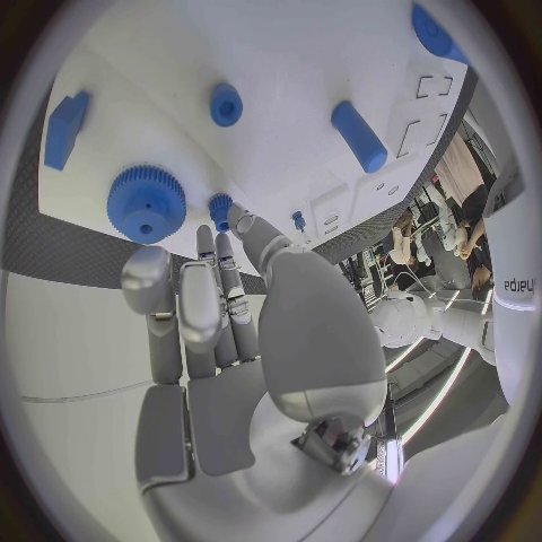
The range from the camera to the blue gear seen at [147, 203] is 7.7cm.
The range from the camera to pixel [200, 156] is 8.5cm.
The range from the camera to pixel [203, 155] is 8.5cm.
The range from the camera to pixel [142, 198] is 7.4cm.
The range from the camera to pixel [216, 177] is 10.6cm.
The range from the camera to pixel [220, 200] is 12.1cm.
